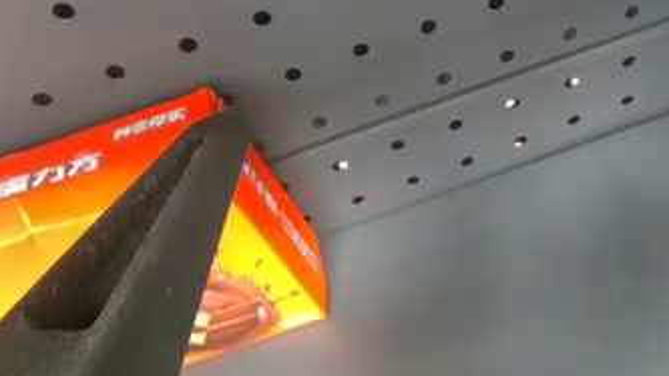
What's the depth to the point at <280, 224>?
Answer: 24.3 cm
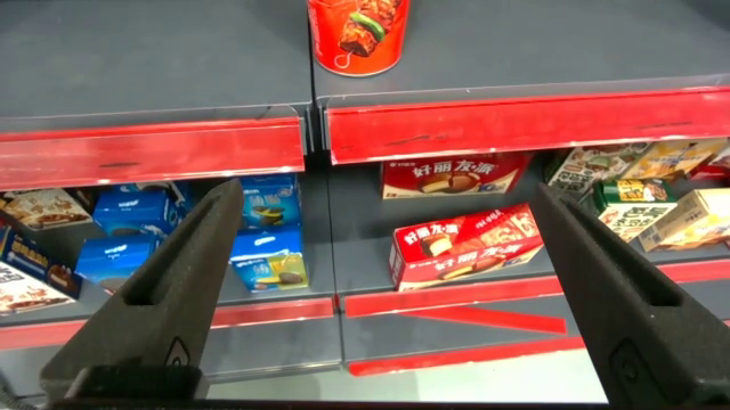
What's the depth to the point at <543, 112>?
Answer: 27.5 cm
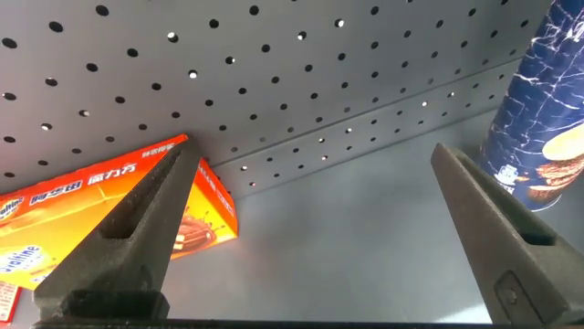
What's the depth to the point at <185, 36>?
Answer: 17.1 cm
